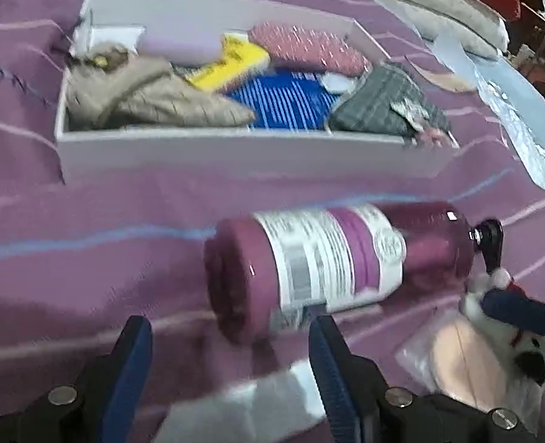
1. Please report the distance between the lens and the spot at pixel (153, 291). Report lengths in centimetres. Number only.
14.5
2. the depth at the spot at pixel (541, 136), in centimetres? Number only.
67.0
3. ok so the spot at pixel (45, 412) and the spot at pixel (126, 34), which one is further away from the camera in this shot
spot at pixel (126, 34)
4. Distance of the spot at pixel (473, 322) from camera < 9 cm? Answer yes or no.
No
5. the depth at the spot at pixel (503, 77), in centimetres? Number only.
85.2
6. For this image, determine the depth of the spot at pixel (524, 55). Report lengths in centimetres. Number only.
193.0
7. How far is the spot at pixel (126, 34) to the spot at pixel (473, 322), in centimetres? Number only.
32.7
